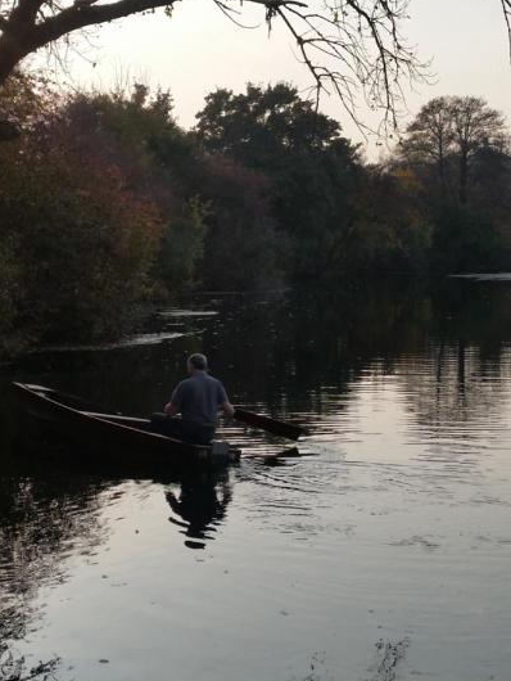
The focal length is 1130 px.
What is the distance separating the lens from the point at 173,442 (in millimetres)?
16323

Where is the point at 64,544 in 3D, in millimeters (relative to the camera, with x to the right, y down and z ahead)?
(-2185, 2329, 12996)

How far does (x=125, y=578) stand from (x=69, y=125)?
37.2 metres

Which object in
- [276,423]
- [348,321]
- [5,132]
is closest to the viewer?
[5,132]

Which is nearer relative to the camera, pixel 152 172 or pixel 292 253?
pixel 152 172

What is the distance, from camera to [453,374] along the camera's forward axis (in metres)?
28.4

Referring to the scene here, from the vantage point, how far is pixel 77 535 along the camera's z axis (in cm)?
1342

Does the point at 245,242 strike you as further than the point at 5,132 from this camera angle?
Yes

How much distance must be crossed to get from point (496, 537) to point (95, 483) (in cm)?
603

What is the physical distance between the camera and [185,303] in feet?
197

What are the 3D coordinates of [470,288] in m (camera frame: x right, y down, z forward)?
(13.73, -3.36, 73.37)

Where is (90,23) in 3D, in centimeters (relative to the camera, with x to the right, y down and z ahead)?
(-155, -298, 1047)

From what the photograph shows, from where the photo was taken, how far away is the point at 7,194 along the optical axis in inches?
1219

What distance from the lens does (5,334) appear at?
1231 inches

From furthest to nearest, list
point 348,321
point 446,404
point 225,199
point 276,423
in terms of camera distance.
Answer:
point 225,199
point 348,321
point 446,404
point 276,423

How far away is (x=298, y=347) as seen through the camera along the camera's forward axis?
36.6m

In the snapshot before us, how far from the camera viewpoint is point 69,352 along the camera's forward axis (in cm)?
3412

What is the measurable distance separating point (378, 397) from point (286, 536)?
11.5 m

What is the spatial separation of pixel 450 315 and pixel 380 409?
28.3 meters

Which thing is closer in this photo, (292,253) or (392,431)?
(392,431)

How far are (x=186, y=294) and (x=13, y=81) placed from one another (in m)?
44.4

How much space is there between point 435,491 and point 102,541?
4.68 m

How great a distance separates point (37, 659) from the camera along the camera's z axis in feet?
30.1
